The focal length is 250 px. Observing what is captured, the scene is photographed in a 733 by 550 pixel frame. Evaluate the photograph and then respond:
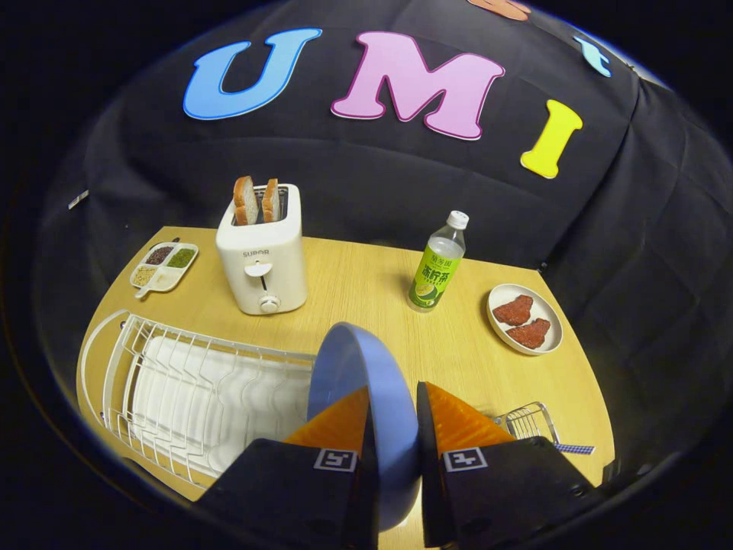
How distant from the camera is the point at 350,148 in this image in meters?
0.47

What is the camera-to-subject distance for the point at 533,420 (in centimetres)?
26.6

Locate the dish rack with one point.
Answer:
(160, 381)

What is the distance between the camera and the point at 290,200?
1.196ft

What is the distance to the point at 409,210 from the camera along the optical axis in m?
0.59

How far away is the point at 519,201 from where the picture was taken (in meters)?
0.59

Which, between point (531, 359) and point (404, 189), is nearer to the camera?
point (531, 359)

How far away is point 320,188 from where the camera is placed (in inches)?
20.92

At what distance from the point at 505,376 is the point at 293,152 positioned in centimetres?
64.2

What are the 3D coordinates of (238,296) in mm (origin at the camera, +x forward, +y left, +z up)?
(335, 191, -33)

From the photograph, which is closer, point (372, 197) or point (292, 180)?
point (292, 180)

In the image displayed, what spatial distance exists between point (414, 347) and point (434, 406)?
0.934ft

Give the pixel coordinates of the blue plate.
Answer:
(359,381)

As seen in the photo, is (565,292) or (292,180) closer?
(292,180)

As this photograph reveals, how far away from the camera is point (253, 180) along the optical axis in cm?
49.5

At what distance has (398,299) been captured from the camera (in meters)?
0.46

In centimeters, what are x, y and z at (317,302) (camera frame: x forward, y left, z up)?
(42.1, 8.5, -5.4)

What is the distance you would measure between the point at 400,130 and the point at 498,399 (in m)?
0.61

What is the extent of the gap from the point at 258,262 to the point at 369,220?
365 millimetres
